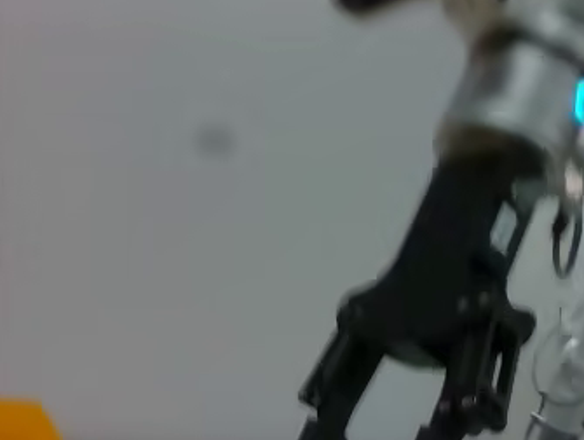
Relative to the camera, the point at (314, 336) sits at a depth of 85cm.
The point at (316, 173) lies at roughly 84cm from the camera.
Going straight from the point at (297, 189) to the point at (543, 391) covers 136cm.
Taking depth into account, the point at (316, 173) and the point at (75, 245) are 21cm apart.
The estimated distance from the point at (213, 412) to the point at (347, 215) is 20cm.
